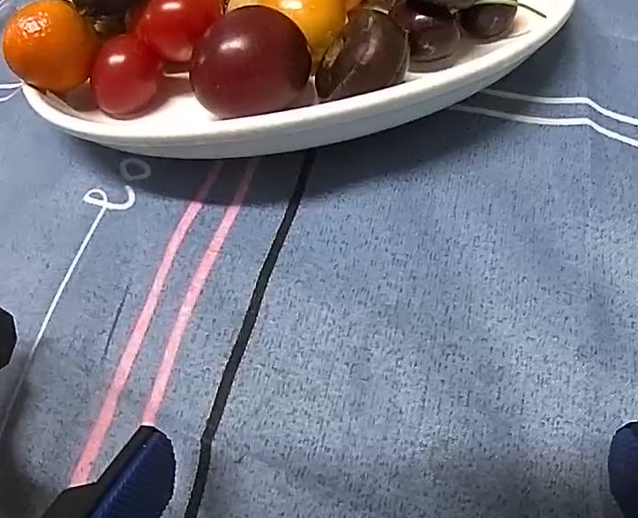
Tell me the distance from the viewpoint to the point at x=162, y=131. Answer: 14.9 cm.
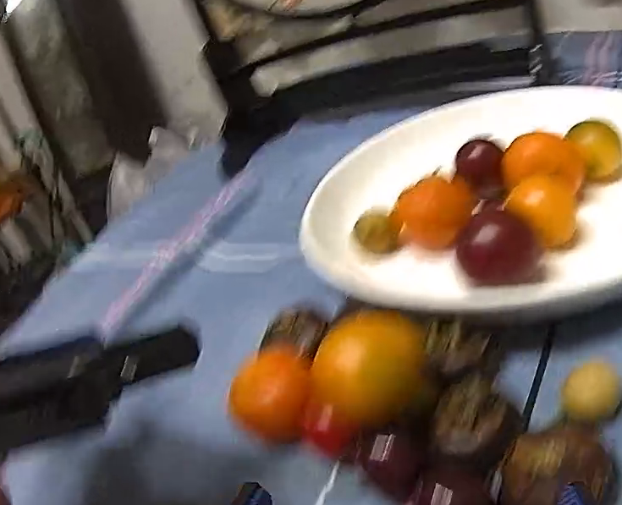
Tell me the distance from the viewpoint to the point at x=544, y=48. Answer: 39.8 cm.
